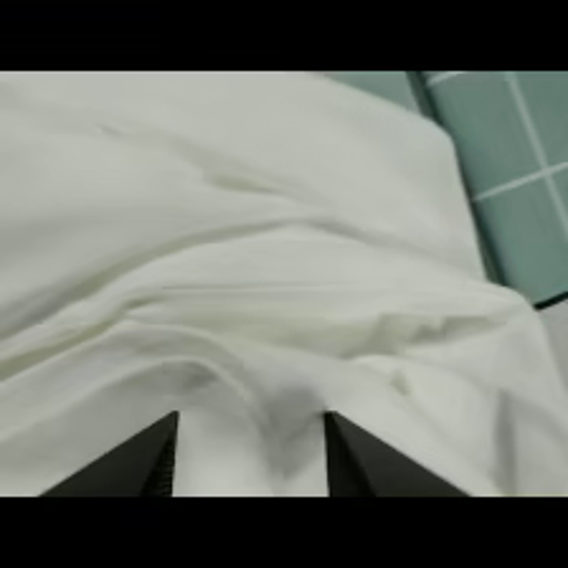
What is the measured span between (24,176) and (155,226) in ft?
0.20

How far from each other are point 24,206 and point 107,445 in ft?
0.35

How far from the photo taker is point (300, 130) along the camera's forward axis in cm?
25.8

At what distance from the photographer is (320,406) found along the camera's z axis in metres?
0.25

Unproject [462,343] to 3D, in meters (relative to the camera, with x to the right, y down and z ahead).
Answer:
(0.099, 0.013, 0.267)

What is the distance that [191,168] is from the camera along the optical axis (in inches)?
9.98

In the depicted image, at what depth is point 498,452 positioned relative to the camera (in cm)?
27.0

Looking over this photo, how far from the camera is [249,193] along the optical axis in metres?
0.25

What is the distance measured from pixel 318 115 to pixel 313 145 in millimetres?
14

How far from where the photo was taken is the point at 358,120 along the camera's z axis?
10.16 inches

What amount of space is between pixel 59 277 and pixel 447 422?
184 mm

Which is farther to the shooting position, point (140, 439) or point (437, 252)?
point (437, 252)

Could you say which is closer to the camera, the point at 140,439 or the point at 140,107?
the point at 140,439

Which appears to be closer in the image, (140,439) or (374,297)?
(140,439)

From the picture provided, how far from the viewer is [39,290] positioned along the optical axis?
0.24 meters

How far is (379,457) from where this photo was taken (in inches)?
6.10

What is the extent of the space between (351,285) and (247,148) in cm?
7.6

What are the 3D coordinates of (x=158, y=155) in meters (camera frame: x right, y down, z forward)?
(-0.038, -0.070, 0.253)

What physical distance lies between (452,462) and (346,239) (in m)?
0.11

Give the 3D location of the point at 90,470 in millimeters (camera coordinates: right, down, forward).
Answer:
(-38, 38, 143)

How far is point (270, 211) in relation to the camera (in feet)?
0.83
